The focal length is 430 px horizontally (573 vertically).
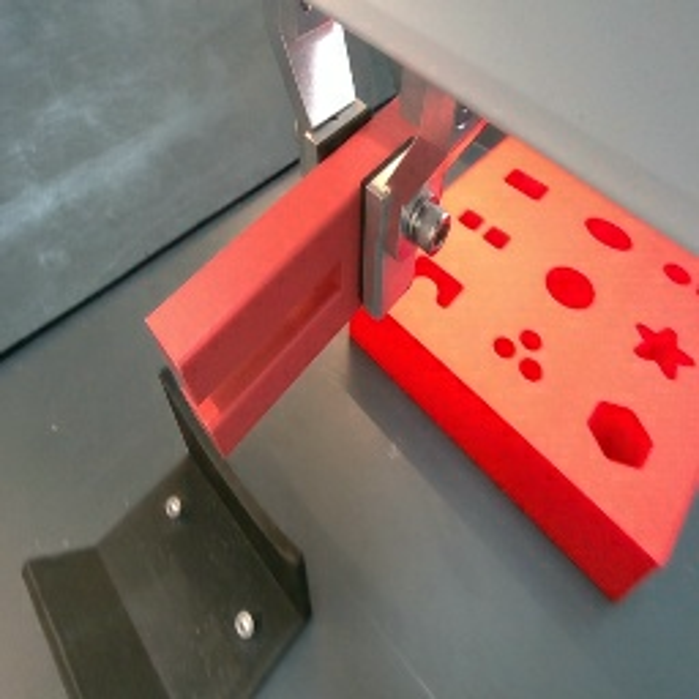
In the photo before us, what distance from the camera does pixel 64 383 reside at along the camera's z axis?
33.6 centimetres

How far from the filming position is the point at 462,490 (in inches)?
11.46

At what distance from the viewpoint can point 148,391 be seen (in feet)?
1.09

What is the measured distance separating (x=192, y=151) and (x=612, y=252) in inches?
15.26

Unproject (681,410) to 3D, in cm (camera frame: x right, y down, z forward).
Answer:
(21.1, 2.9, 26.2)

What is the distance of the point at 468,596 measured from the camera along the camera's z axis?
25.7 cm

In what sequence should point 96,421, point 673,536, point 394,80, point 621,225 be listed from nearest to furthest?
point 673,536, point 96,421, point 621,225, point 394,80

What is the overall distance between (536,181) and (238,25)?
0.33 meters

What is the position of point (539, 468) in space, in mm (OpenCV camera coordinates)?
(119, 54, 255)

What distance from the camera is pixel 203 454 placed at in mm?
250

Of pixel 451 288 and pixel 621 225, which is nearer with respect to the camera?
pixel 451 288

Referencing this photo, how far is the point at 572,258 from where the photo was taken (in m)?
0.33

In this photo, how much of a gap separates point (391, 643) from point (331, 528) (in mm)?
63

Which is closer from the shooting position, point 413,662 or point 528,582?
point 413,662

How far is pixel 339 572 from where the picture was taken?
26.5 centimetres

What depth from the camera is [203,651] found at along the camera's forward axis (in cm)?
23.6

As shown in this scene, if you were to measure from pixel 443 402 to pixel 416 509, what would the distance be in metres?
0.06

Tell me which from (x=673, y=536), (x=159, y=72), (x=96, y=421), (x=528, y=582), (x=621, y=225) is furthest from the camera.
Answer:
(x=159, y=72)

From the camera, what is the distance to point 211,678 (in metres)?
0.23

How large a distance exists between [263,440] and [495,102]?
0.868ft

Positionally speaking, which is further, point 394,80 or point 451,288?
point 394,80

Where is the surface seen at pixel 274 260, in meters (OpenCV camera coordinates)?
(-0.017, -0.017, 0.109)

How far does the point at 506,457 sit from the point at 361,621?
11.8 cm
